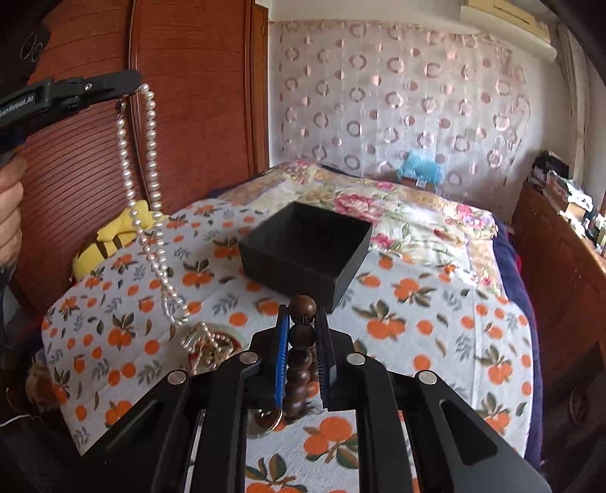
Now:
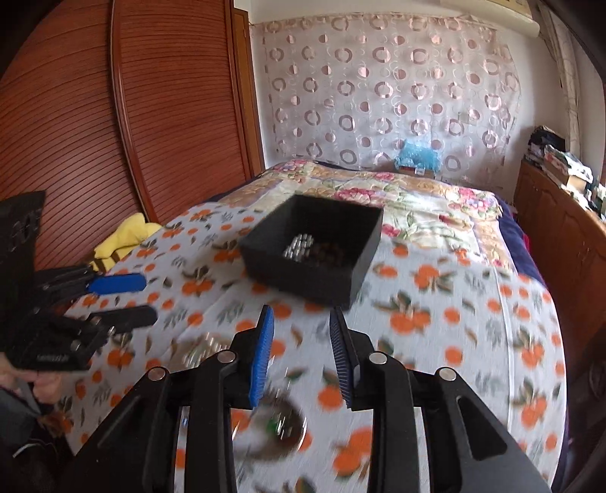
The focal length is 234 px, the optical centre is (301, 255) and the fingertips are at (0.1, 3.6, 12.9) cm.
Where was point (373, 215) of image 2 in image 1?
[363, 228]
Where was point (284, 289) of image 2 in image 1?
[275, 288]
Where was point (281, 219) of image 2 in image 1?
[279, 223]
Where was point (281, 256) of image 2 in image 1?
[275, 258]
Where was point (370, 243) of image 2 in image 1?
[358, 253]
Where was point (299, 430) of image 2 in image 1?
[276, 413]
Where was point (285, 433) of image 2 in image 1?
[265, 415]
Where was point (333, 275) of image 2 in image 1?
[320, 279]
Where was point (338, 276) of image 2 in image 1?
[324, 281]
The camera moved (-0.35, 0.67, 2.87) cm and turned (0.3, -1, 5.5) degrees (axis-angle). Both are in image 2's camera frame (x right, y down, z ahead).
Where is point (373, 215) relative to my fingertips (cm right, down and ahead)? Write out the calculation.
Same point in image 1: (363, 228)
Lens distortion: small
Without the rotation = (363, 228) rotated by (-0.3, 1, -5.5) degrees = (365, 223)
Parallax in x = 365 - 373 = -8 px, too small to triangulate
Estimated depth ≈ 27.6 cm
Right of the camera ≈ 8.8 cm
Down from the camera ≈ -4.9 cm
From the fingertips = (right, down, depth) - fingertips = (8.8, -4.9, 27.6) - (0.1, 3.6, 12.9) = (8.7, -8.5, 14.7) cm
If I closed now, would that point be between the fingertips? no
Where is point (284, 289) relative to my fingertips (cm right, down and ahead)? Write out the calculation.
Same point in image 1: (275, 288)
Lens distortion: small
Without the rotation = (275, 288) rotated by (-0.3, 1, -5.5) degrees = (282, 291)
Parallax in x = 282 - 284 = -2 px, too small to triangulate
Estimated depth ≈ 25.1 cm
Right of the camera = (x - centre x) * depth / focal length = (284 - 301) * 25.1 / 234 = -1.8 cm
Down from the camera = (y - centre y) * depth / focal length = (289 - 255) * 25.1 / 234 = 3.6 cm
From the fingertips = (right, down, depth) - fingertips = (-1.8, 3.6, 25.1) - (0.1, 3.6, 12.9) = (-1.9, 0.0, 12.2) cm
If I closed now, would that point be between the fingertips? no
